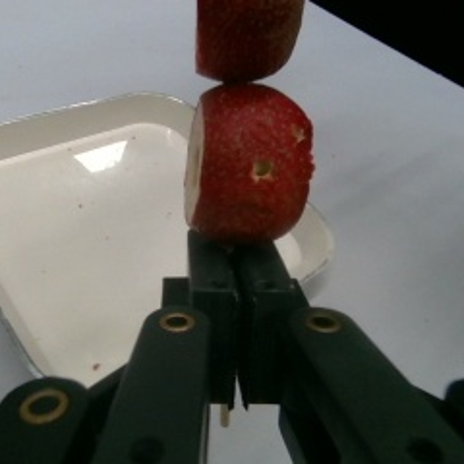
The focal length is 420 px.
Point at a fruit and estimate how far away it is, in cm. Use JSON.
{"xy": [248, 173], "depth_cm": 8.0}
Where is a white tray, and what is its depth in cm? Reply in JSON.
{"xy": [55, 184], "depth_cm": 20.9}
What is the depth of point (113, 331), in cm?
16.3
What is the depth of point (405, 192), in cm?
27.3
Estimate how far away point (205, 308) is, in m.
0.08
